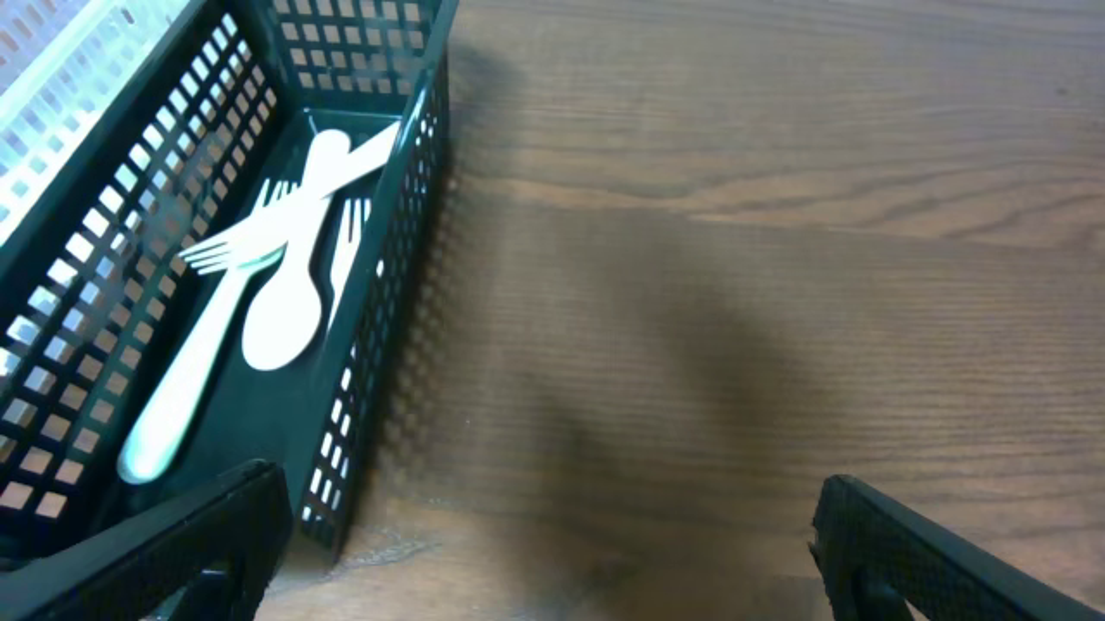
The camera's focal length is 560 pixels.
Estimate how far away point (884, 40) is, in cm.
40.4
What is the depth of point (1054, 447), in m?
0.245
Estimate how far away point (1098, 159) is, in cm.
34.1
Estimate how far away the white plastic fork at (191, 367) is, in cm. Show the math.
Actual span ≈ 11.1 cm
Edges: (131, 482), (251, 257)
Span in pixels = √((251 - 131)² + (482 - 257)²) = 255 px
Distance from the camera = focal length · actual span / span in pixels = 560 · 11.1 / 255 = 24.4 cm
